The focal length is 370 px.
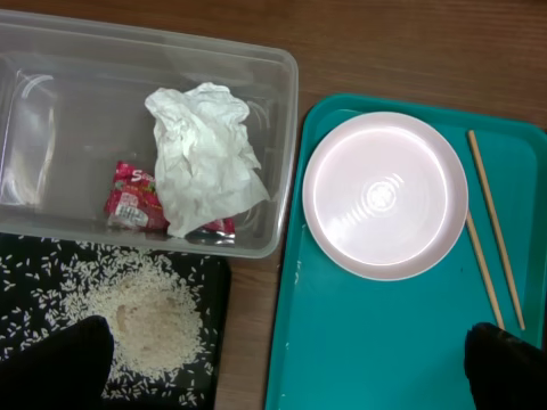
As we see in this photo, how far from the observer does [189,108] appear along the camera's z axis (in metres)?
0.381

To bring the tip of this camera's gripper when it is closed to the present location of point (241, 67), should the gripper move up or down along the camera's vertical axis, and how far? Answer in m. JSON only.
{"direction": "up", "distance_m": 0.169}

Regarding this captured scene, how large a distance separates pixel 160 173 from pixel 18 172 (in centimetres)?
17.1

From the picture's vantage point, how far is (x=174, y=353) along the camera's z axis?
40.4cm

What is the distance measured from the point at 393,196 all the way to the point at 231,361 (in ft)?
0.852

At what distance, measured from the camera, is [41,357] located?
0.236ft

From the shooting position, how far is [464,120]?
42.2 cm

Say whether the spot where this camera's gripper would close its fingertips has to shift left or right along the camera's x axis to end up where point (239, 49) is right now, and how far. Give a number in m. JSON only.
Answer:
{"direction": "left", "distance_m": 0.033}

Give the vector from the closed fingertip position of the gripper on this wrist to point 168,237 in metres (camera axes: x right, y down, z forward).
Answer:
(-0.107, -0.002, 0.276)

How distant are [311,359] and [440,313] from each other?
0.514 feet

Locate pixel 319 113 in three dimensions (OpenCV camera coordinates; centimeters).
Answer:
(5.3, -10.5, 42.1)

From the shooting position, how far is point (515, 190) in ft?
1.393

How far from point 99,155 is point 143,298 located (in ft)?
0.541

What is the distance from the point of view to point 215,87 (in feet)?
1.311

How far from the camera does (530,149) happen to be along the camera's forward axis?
428 millimetres

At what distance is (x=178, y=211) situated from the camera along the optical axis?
14.28 inches

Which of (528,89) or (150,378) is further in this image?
(528,89)

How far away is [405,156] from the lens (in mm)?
421

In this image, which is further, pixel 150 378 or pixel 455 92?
pixel 455 92

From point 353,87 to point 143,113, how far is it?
0.243 meters

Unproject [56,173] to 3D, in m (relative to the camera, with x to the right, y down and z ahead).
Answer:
(-0.237, -0.034, 0.414)

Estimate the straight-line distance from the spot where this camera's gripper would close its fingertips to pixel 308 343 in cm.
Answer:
33.9

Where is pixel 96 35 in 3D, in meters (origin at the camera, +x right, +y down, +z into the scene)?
(-0.160, -0.153, 0.340)

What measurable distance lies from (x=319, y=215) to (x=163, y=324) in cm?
20.7
